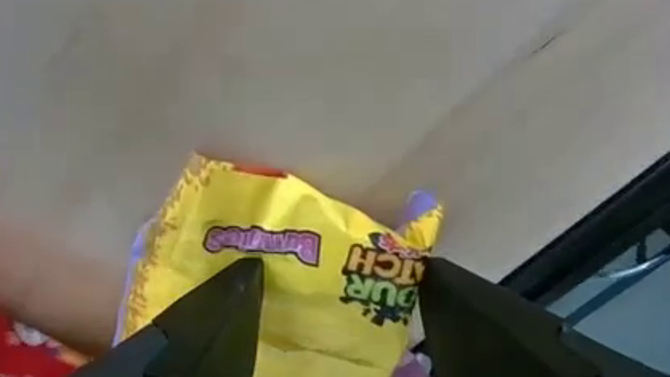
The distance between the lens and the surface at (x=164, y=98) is 8.6 centimeters.
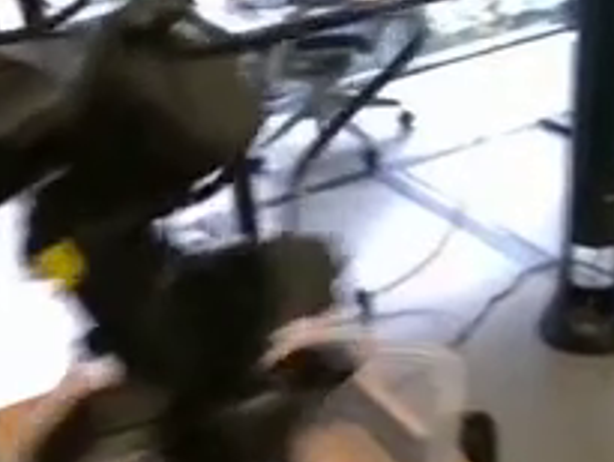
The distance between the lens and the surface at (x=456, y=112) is 390.6 centimeters.
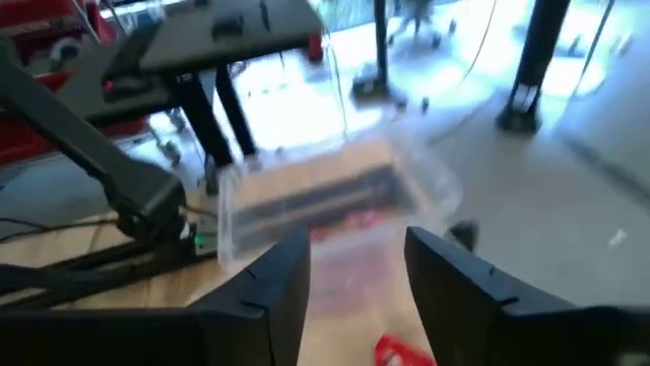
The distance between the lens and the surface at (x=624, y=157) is 165.5 centimeters.
